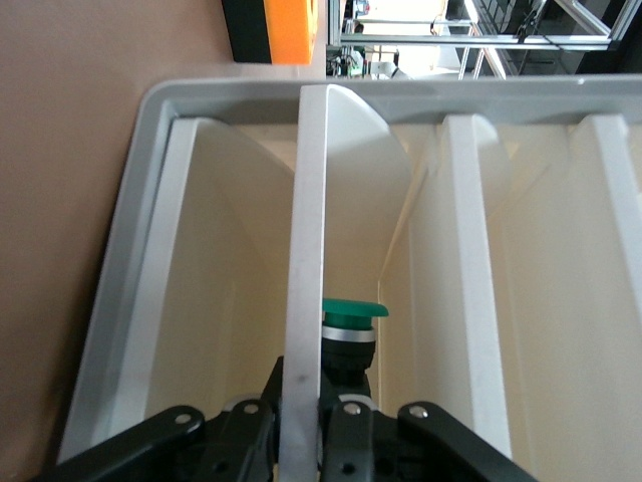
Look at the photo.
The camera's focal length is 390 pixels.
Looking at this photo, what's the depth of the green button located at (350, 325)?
19.8cm
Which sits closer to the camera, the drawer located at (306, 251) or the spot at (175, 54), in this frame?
The drawer located at (306, 251)
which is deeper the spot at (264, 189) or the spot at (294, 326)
The spot at (264, 189)
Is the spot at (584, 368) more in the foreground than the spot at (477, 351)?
No
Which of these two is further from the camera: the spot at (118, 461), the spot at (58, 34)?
The spot at (58, 34)
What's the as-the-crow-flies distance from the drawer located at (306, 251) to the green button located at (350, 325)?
7.0cm
